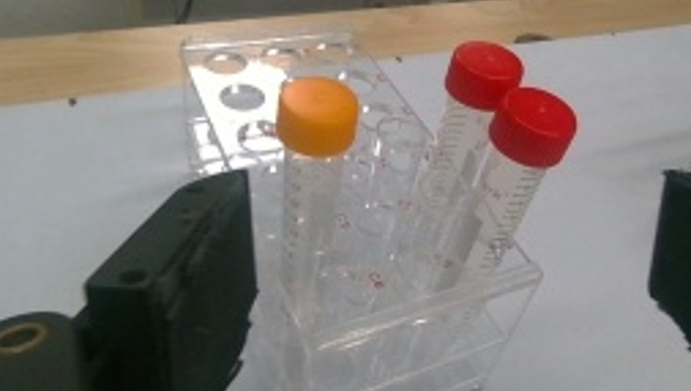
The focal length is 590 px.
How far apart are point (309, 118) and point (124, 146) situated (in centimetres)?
19.1

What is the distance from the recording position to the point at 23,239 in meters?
0.259

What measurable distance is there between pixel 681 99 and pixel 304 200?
1.168ft

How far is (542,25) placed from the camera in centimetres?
50.5

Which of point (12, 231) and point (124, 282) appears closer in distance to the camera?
point (124, 282)

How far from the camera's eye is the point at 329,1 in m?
1.883

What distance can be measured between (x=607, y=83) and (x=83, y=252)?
35.0 centimetres

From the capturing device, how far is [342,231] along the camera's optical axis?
0.189m

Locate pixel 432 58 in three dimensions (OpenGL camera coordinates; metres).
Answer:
(0.060, 0.093, -0.402)

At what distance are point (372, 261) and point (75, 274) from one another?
13.7 centimetres

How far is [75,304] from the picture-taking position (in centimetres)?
23.9

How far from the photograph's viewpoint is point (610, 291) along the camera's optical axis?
10.78 inches

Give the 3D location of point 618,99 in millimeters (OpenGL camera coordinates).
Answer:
(190, 66, -397)

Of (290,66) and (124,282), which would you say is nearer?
(124,282)

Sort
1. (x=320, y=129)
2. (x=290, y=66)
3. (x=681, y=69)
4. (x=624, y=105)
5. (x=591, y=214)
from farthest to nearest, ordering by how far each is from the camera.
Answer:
1. (x=681, y=69)
2. (x=624, y=105)
3. (x=591, y=214)
4. (x=290, y=66)
5. (x=320, y=129)

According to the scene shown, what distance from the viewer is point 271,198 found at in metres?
0.197

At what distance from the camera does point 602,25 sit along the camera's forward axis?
1.705 feet

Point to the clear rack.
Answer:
(402, 337)
